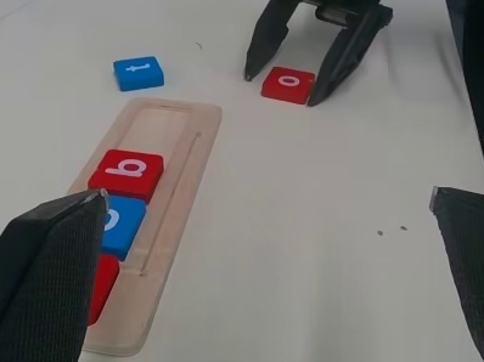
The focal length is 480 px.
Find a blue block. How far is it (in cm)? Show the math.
Position in the image: (136, 73)
Opposite edges: (116, 76), (162, 70)
Span in the image = √((162 - 116)² + (76 - 70)²) = 46 px
Actual span ≈ 3.1 cm
Depth = focal length × actual span / span in the image = 480 × 3.1 / 46 = 32.3 cm
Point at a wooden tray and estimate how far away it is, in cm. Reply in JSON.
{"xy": [174, 129], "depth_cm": 28.8}
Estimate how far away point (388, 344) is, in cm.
17.9
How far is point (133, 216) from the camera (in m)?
0.217
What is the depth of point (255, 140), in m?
0.285
